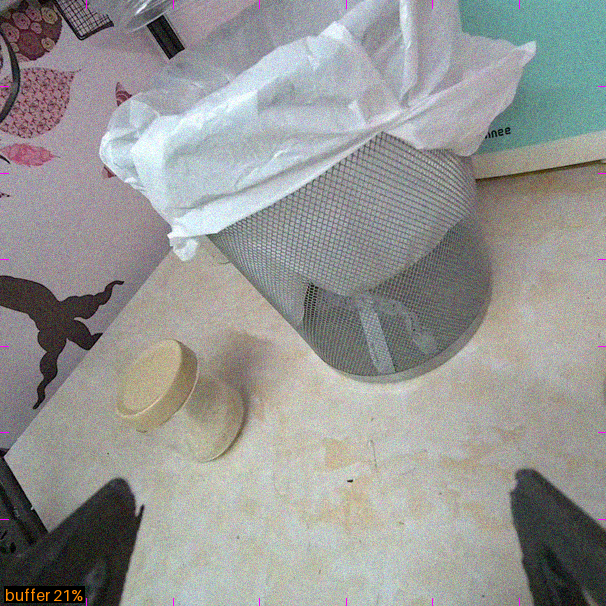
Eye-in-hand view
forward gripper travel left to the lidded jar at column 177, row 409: 21.0 centimeters
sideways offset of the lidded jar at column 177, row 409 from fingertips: left: 14.0 centimeters
